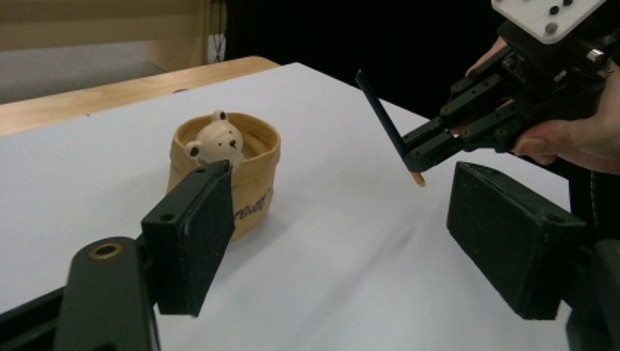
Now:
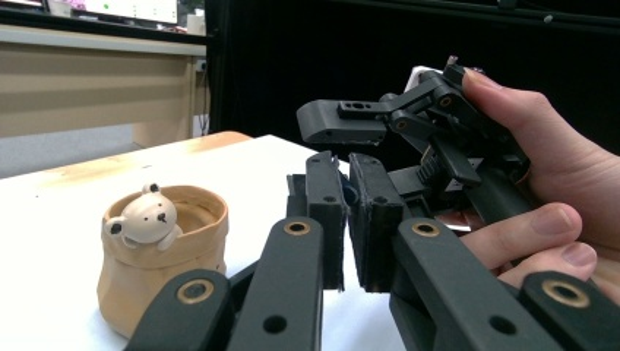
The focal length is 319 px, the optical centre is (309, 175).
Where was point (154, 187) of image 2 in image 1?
[223, 116]
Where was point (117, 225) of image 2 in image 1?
[195, 149]
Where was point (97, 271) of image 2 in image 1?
[156, 187]
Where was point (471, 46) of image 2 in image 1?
out of view
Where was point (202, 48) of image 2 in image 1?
out of view
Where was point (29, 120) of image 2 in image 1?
[43, 32]
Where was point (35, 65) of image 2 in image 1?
out of view
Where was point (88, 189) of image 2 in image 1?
[131, 110]
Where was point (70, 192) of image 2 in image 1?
[116, 112]
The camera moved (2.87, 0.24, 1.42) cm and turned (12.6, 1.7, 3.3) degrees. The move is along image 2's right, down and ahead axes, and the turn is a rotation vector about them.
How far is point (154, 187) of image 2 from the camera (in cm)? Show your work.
Match in image 1: (223, 116)
Lens distortion: small
Without the rotation = (223, 116) rotated by (-12.6, -1.7, -3.3) degrees = (213, 192)
Disparity in x = 213 - 154 = 59 px
Pixels from centre = 213 - 309 = -96 px
Depth = (focal length * move right - pixels from centre * move ahead) / disparity = (319 * 2.87 - (-96) * 1.42) / 59 = (915.53 - (-136.32)) / 59 = 1051.85 / 59 = 17.8 cm
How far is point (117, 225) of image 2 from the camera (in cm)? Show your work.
Match in image 1: (195, 149)
Lens distortion: small
Without the rotation = (195, 149) rotated by (-12.6, -1.7, -3.3) degrees = (184, 227)
Disparity in x = 184 - 117 = 67 px
Pixels from centre = 184 - 309 = -125 px
Depth = (focal length * move right - pixels from centre * move ahead) / disparity = (319 * 2.87 - (-125) * 1.42) / 67 = (915.53 - (-177.5)) / 67 = 1093.03 / 67 = 16.3 cm
